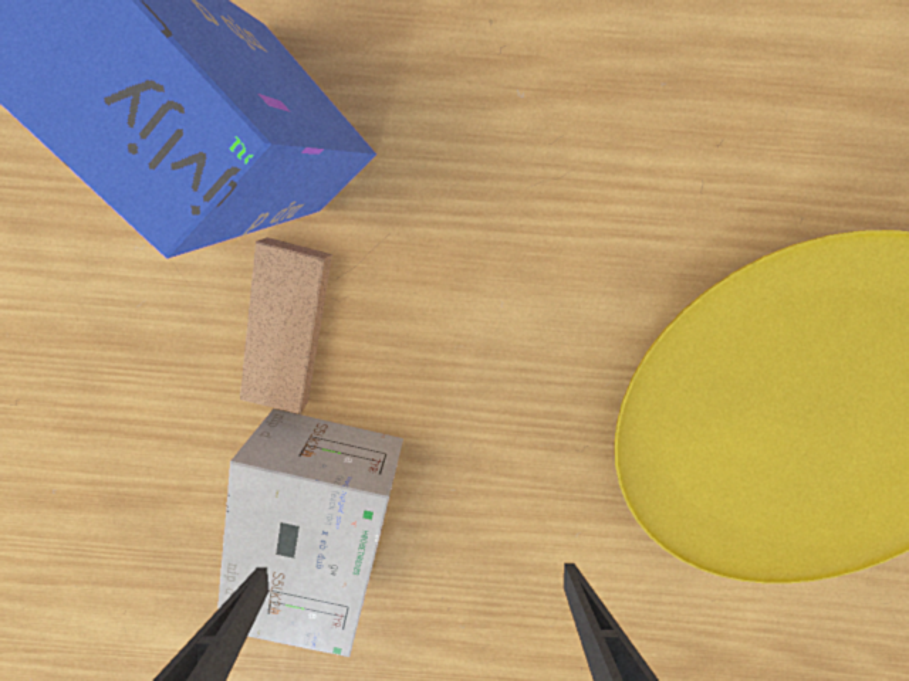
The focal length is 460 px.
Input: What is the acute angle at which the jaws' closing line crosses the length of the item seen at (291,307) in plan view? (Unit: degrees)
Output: 76
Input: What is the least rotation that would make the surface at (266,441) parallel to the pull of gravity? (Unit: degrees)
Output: 0
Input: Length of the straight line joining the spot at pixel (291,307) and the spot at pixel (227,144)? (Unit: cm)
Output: 12.3
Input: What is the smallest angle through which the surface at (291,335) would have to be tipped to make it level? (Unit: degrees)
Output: 0
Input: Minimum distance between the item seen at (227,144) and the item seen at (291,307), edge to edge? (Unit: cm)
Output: 1.8
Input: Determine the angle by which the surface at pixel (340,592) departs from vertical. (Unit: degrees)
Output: 90
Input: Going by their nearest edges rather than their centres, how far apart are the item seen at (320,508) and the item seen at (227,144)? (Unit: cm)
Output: 10.6
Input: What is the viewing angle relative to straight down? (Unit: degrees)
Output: 21
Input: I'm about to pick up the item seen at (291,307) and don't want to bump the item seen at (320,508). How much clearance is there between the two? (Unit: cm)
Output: 0.8
